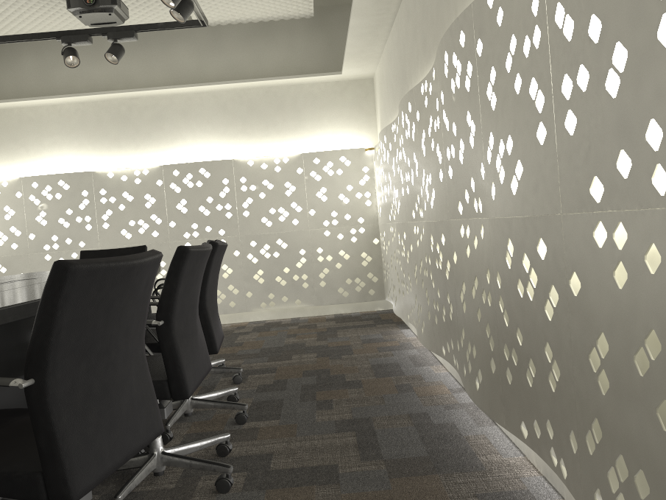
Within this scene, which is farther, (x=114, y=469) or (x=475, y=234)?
(x=475, y=234)

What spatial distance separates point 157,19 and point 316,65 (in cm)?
137

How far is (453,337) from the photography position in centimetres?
276

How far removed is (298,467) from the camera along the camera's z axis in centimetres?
213

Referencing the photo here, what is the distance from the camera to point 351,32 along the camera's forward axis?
425 cm

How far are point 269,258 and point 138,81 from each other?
1903mm

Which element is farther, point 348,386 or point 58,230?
point 58,230

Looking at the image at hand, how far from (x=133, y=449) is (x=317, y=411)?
4.65ft

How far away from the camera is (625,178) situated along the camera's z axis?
1.14 metres

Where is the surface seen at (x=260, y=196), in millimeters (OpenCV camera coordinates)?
(-618, -450, 5529)

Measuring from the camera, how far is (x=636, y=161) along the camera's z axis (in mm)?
1090

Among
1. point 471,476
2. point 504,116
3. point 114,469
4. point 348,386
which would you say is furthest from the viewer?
point 348,386

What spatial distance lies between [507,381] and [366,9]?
261 cm

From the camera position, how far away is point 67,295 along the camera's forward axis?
3.88ft

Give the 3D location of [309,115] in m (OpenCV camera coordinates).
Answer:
(-0.20, -1.17, 5.66)

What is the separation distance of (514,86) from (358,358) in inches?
94.1

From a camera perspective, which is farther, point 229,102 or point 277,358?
point 229,102

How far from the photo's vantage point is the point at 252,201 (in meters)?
5.67

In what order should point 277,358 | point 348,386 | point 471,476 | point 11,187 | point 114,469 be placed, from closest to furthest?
point 114,469 → point 471,476 → point 348,386 → point 277,358 → point 11,187

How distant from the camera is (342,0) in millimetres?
5530

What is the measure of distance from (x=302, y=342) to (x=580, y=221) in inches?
128

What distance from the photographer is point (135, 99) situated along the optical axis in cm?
562

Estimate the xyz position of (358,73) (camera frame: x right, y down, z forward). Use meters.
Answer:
(0.21, -1.47, 5.43)
